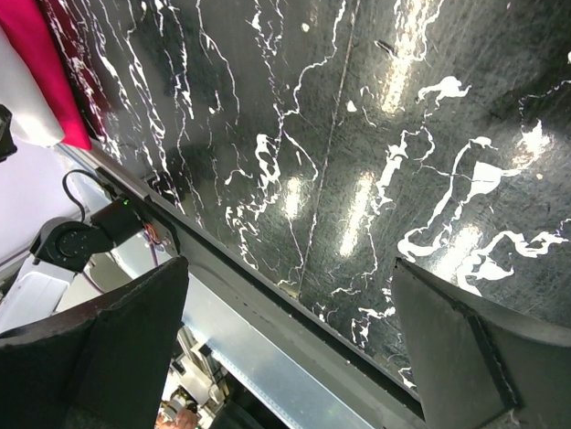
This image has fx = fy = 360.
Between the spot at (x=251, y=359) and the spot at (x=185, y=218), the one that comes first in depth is the spot at (x=185, y=218).
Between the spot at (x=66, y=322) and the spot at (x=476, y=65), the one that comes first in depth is the spot at (x=66, y=322).
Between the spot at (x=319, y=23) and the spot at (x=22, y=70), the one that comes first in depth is the spot at (x=319, y=23).
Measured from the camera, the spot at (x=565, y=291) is eighteen centimetres away.
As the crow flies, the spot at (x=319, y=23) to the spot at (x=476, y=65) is eight centimetres.
